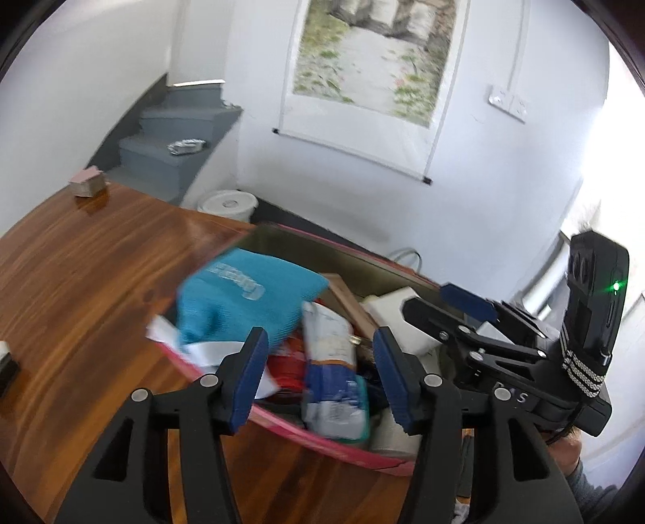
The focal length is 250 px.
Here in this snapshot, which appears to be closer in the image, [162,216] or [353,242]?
[162,216]

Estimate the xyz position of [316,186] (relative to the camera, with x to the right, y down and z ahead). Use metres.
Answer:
(-0.007, -0.420, 1.212)

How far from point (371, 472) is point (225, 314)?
0.171m

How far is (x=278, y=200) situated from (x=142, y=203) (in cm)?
104.9

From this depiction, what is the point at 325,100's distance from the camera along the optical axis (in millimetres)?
917

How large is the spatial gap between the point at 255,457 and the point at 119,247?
33.2 centimetres

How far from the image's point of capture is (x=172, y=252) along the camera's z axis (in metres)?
0.293

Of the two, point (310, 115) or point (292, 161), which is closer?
point (310, 115)

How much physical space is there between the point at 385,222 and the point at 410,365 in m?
1.125

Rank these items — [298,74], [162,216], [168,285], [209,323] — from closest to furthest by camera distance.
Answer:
[209,323]
[168,285]
[162,216]
[298,74]

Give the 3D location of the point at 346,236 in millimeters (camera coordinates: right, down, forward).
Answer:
(152, -177, 1294)

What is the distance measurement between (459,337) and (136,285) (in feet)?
1.066

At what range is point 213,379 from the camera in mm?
73

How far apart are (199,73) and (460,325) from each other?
1969mm

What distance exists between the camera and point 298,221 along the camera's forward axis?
1368mm

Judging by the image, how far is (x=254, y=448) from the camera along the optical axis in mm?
153

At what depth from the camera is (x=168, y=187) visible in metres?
1.127

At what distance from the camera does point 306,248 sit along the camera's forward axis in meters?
0.279

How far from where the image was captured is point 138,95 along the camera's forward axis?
1121mm

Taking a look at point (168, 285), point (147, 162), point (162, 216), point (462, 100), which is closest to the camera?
point (168, 285)

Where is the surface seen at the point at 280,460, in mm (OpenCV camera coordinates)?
(-29, 148, 150)

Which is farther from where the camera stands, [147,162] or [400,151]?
[147,162]

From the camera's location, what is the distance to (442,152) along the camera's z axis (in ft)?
2.691
